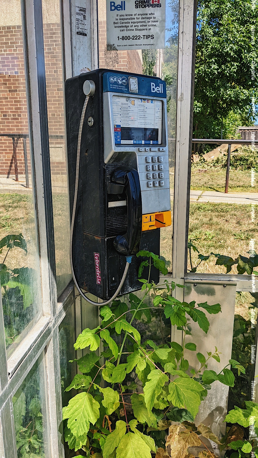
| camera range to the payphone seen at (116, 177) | 117 centimetres |
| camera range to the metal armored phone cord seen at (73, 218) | 127 centimetres |
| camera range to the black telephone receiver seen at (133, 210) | 117 centimetres |
